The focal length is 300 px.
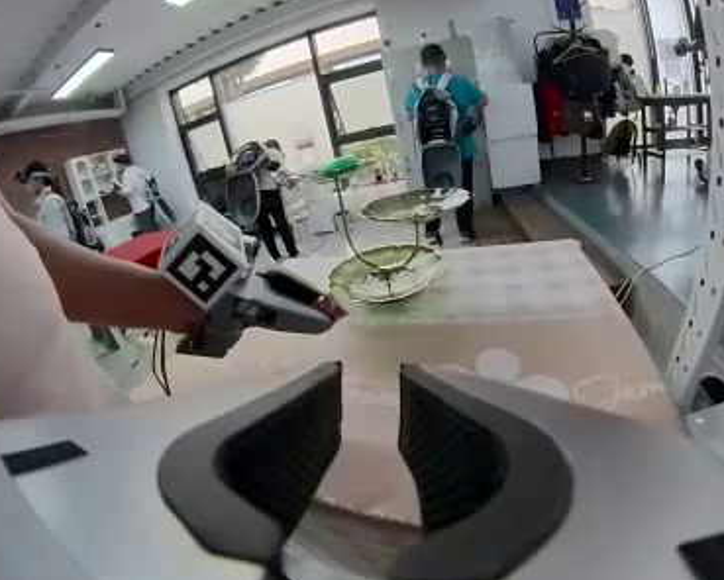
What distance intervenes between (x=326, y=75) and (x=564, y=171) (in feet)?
10.281

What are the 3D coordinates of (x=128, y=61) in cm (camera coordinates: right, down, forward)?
(-324.5, -284.7, 264.6)

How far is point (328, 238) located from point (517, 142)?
2.351 meters

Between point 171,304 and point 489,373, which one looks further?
point 489,373

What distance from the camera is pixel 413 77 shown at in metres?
2.401

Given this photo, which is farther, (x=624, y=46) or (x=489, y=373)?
(x=624, y=46)

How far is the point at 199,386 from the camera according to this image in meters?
0.479

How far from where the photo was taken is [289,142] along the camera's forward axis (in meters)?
3.593

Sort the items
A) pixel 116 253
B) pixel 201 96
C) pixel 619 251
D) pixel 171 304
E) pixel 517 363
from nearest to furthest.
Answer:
pixel 171 304 < pixel 517 363 < pixel 619 251 < pixel 116 253 < pixel 201 96

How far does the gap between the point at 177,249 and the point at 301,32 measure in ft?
13.679

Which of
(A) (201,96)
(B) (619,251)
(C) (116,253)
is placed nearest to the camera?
(B) (619,251)

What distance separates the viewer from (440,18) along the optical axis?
7.544 ft

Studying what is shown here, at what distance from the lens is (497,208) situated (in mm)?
2778

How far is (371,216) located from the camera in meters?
0.509

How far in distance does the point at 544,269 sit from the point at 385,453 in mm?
461

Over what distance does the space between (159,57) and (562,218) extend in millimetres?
5309

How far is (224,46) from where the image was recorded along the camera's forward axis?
113.20 inches

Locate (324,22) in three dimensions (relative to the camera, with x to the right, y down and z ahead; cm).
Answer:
(-51.0, -323.6, 271.1)

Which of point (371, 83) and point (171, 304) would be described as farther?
point (371, 83)

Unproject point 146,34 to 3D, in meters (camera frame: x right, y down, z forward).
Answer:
(-2.603, -2.778, 2.195)

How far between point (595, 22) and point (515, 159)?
2.216 m

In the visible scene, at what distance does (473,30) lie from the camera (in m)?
2.051

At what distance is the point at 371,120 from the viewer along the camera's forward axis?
3339mm
